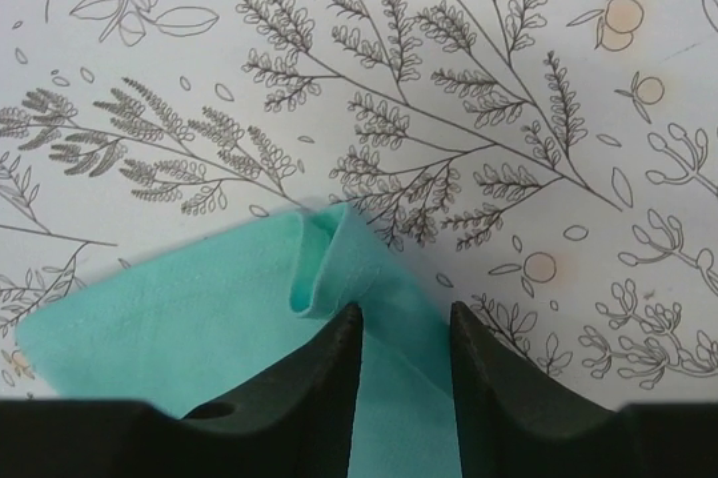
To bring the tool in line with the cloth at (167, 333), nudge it left.
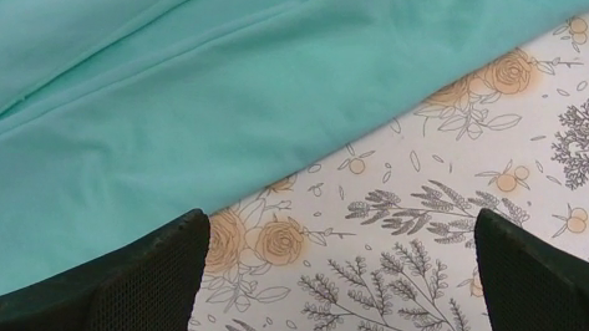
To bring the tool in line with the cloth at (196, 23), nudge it left.
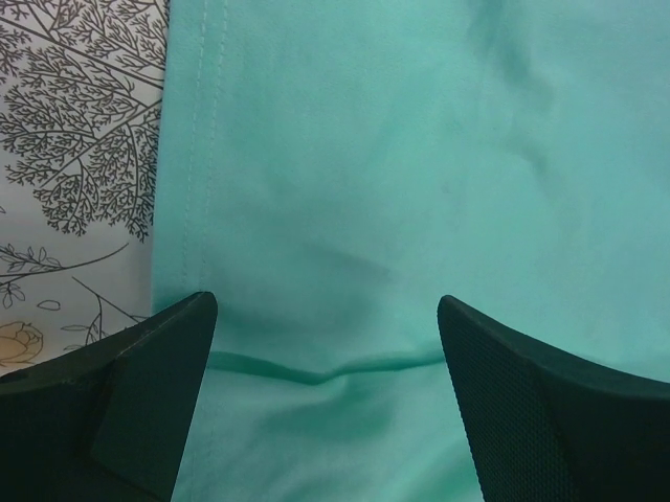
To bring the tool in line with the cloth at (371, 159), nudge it right.
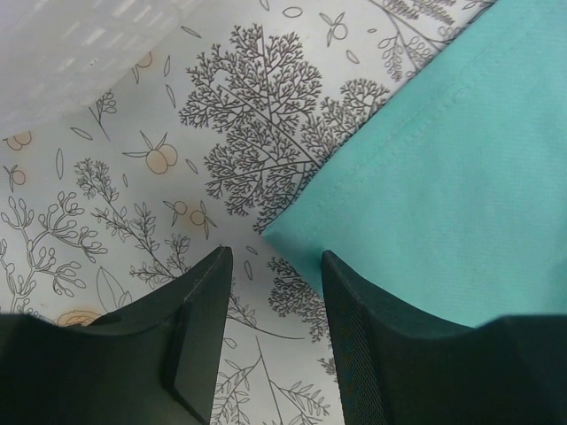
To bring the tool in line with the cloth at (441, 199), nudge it right.
